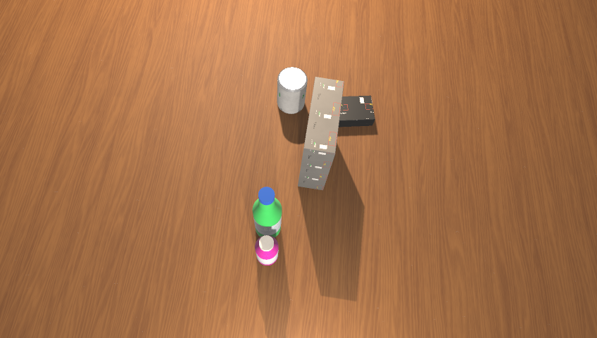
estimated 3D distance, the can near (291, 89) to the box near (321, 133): 0.210 metres
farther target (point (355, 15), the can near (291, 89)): Point (355, 15)
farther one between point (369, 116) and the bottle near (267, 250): Point (369, 116)
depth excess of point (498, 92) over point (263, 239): 0.329 metres
